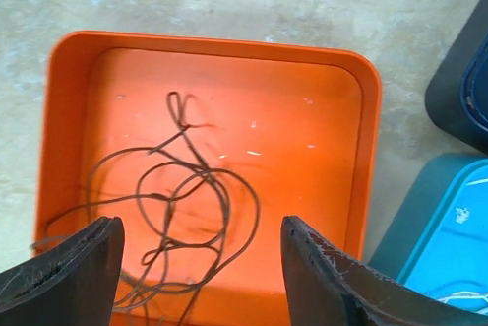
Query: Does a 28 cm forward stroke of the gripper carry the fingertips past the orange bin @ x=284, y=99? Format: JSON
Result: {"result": true}
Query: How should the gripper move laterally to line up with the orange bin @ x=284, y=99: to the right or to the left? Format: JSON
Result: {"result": "right"}
